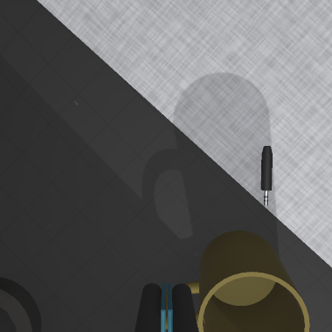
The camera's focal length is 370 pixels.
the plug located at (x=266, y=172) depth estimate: 31.4 cm
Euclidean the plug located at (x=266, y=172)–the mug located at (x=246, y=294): 11.3 cm
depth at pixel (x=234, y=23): 31.2 cm
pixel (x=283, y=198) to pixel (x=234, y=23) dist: 15.5 cm
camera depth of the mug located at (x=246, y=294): 33.5 cm
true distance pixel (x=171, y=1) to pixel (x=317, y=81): 14.0 cm
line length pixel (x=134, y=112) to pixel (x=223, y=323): 19.2 cm
